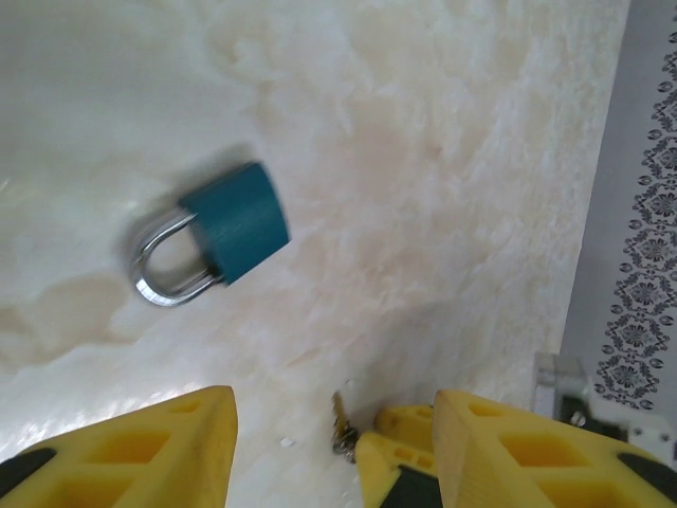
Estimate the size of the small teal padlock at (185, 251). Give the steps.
True size ≈ 6.1 cm
Edges: (132, 280), (278, 202)
Apparent size = √((278 − 132)² + (280 − 202)²) = 166 px
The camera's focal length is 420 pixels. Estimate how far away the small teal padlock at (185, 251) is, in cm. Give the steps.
Depth = focal length × true size ÷ apparent size = 420 × 6.1 ÷ 166 = 15.4 cm
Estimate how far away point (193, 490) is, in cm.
6.8
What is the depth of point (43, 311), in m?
0.128
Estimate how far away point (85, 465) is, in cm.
6.1
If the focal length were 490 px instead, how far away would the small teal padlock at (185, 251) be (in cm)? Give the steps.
Depth = focal length × true size ÷ apparent size = 490 × 6.1 ÷ 166 = 18.0 cm
